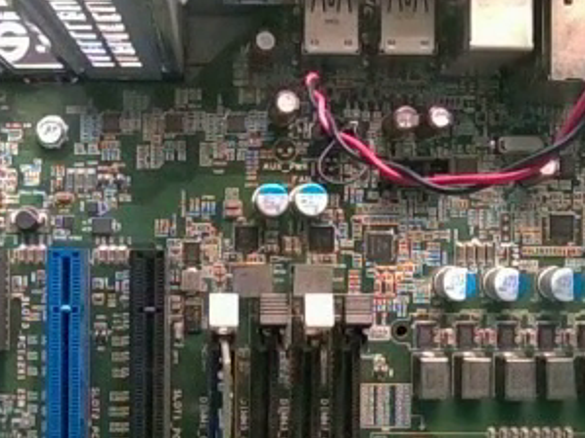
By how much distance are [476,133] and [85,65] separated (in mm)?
99

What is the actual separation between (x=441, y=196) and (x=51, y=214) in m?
0.098

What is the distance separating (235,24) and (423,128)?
5.2 cm

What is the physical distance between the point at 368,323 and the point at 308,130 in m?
0.052

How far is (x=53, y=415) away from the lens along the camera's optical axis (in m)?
0.180

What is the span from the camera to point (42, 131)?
18.9 cm

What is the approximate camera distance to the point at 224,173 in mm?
195

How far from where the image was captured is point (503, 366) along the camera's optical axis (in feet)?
0.644

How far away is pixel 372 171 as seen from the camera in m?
0.198

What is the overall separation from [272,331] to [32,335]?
61 mm

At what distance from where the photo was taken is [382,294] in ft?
0.647

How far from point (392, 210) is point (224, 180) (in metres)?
0.043

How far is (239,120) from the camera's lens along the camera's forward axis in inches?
7.67

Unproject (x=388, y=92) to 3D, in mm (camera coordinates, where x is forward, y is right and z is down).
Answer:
(198, 24, -32)

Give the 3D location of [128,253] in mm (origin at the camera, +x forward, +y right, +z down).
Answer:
(191, -41, 9)

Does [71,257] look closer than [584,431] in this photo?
Yes

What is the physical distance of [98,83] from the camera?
193 mm

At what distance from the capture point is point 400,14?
7.26 inches

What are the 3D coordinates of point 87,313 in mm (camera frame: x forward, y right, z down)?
(185, -50, 23)
